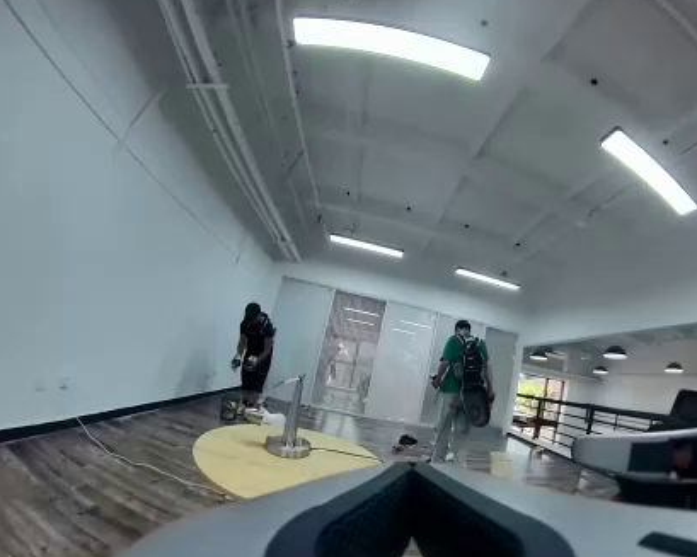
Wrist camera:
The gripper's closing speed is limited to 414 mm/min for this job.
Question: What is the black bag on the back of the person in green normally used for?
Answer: Carrying belongings

Question: Estimate the distance between the camera and the point at [587, 280].
Answer: 3.37 m

Question: How far does the point at [406, 419] lie from the point of view of this shot?
Answer: 4.48 m

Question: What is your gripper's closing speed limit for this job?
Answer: My gripper's closing speed limit is 414 mm/min.

Question: How far does the point at [229, 220] lie from the point of view of this shot?
Answer: 3.71 m

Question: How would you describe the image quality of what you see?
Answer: Slightly blurry, with wide-angle distortion

Question: Can you tell how far the lamp located at [290, 416] is from the camera?
Answer: 0.76 m

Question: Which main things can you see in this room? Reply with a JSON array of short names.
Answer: ["two people", "yellow table", "ceiling lights", "backpack", "wooden floor", "glass panels", "black railing", "white cable"]

